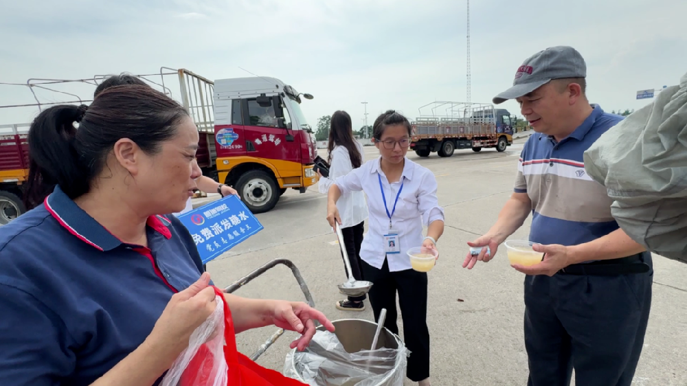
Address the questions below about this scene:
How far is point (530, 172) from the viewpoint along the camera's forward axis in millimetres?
1637

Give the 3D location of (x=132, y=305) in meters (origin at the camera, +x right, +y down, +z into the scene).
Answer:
(-0.53, 0.28, 0.81)

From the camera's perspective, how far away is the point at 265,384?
39.1 inches

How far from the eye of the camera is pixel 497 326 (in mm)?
2635

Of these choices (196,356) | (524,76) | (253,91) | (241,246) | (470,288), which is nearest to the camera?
(196,356)

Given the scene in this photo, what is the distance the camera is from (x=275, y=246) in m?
4.67

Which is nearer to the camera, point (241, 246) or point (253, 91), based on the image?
point (241, 246)

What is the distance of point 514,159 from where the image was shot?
15016 millimetres

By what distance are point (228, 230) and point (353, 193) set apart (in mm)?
1293

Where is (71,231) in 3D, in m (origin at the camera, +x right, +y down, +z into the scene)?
(-0.67, 0.09, 0.80)

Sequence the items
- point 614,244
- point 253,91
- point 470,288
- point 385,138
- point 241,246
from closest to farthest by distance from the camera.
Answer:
point 614,244
point 385,138
point 470,288
point 241,246
point 253,91

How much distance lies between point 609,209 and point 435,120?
16.5m

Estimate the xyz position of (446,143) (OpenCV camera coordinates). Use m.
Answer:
(5.51, -2.62, 17.30)

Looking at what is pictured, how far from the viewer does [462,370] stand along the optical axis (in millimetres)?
2199

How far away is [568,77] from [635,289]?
2.98 feet

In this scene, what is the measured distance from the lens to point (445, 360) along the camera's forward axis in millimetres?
2311

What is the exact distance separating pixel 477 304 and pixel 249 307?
2.45m

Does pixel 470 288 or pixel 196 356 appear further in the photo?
pixel 470 288

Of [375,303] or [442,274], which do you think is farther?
[442,274]

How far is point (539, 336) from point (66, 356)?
6.01ft

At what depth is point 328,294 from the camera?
329 cm

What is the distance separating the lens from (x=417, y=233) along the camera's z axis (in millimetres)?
2021

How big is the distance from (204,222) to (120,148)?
4.92 ft
